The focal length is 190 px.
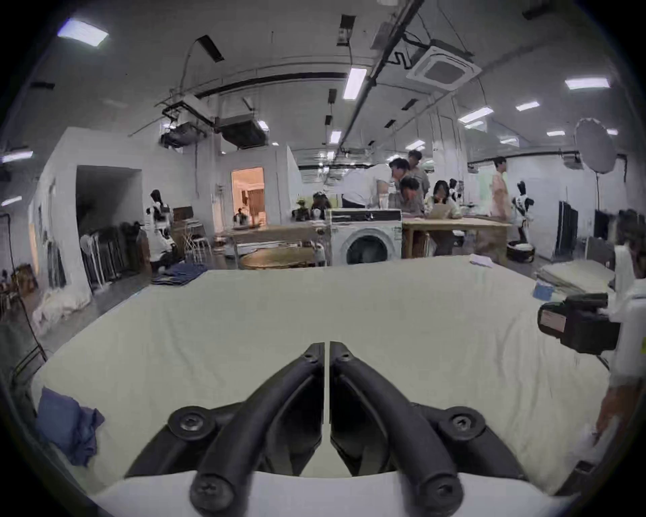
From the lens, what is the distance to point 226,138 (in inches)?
169.14

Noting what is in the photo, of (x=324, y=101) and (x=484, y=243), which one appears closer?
(x=484, y=243)

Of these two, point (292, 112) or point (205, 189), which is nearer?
point (205, 189)

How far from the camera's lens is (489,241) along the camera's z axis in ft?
11.677

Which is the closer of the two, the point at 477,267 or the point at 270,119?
the point at 477,267

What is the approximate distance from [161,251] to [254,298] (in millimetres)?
3736

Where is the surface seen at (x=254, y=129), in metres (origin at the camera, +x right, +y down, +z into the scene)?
(-1.878, -3.562, 4.271)

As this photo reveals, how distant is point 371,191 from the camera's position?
1.829 meters

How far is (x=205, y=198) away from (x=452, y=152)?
26.827ft

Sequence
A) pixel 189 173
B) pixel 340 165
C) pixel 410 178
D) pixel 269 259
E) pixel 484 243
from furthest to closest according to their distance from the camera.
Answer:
pixel 340 165, pixel 189 173, pixel 484 243, pixel 410 178, pixel 269 259

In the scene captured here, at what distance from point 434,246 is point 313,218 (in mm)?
1791

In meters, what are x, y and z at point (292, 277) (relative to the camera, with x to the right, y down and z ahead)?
(-0.141, 0.082, 0.859)

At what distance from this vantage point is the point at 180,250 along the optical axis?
9.728ft

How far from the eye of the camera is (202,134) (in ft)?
13.514

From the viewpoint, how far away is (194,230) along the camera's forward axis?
4347mm

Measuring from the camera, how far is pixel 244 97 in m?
4.758

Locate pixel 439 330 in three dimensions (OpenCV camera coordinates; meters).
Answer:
(0.294, 0.179, 0.406)

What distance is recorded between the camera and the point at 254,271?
3.172 ft

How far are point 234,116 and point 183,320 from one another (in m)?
5.531

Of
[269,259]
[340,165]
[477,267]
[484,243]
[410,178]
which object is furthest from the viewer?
[340,165]

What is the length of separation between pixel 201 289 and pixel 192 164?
6128 millimetres

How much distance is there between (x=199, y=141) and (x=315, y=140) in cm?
506.9

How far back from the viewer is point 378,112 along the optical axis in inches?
257.80
